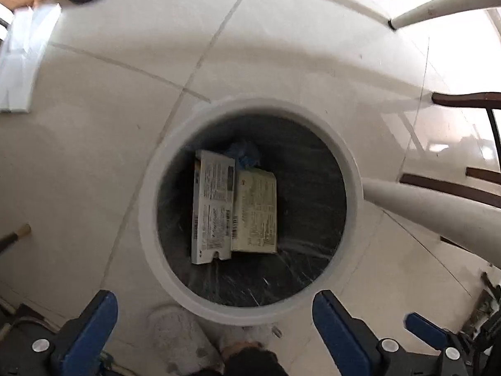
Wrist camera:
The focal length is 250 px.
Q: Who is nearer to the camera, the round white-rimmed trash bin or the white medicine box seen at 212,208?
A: The round white-rimmed trash bin
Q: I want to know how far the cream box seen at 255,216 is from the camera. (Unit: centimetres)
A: 38.7 cm
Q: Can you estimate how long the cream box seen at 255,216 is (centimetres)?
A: 13.0 cm
